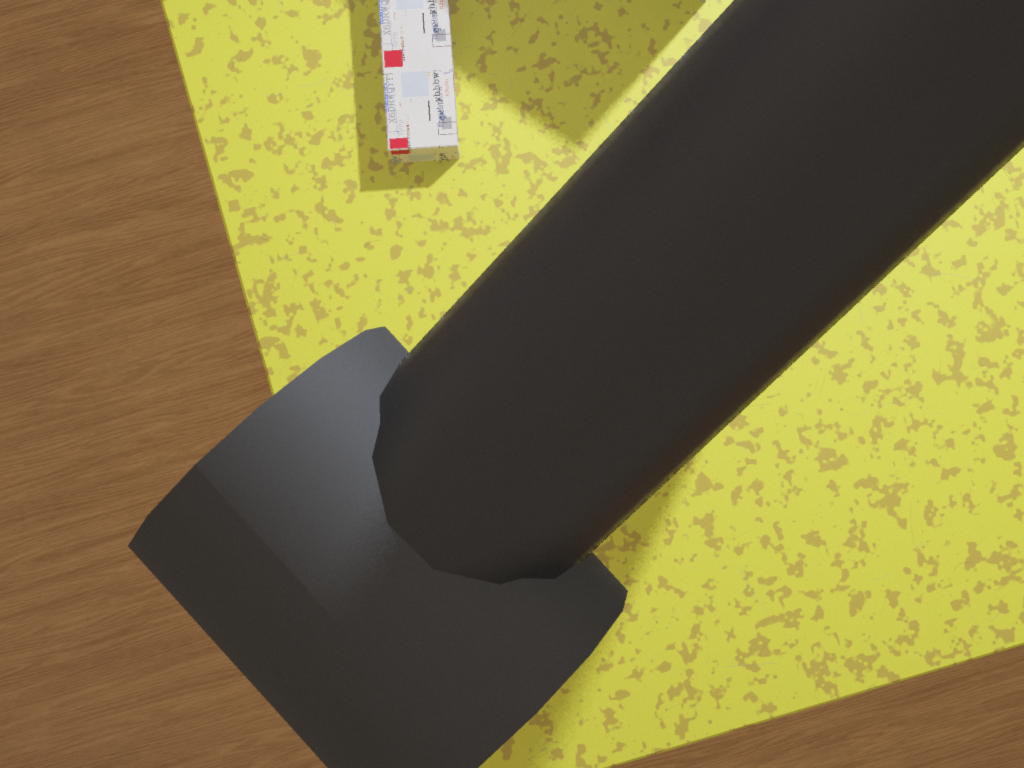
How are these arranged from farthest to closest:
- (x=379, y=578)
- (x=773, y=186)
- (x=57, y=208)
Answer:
(x=57, y=208) > (x=379, y=578) > (x=773, y=186)

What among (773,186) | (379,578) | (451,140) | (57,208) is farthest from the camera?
(57,208)

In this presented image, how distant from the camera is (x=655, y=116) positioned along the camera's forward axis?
26.2 cm

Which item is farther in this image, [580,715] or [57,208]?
[57,208]

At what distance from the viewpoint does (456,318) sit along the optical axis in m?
0.285

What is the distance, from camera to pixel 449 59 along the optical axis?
0.876 metres

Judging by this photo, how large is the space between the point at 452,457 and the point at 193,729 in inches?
64.44

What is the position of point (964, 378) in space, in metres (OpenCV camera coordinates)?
(0.321, -0.004, 0.906)

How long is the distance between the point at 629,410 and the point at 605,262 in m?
0.031

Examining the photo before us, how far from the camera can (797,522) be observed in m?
0.901

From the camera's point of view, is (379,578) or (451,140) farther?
(451,140)

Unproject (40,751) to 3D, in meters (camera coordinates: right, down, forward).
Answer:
(-0.657, 0.512, 1.781)

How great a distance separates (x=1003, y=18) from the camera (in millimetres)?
231

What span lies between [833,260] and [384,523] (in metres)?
0.111

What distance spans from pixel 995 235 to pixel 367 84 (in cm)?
46.1

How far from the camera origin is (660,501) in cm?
90.1

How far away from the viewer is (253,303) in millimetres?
908

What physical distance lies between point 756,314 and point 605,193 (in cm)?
4.0

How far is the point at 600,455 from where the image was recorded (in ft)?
0.889

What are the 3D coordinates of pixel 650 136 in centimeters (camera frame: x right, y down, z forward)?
(2.8, -5.1, 26.1)

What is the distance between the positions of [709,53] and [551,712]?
701 millimetres

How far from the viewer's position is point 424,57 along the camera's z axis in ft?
2.873

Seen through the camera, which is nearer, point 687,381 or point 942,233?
point 687,381
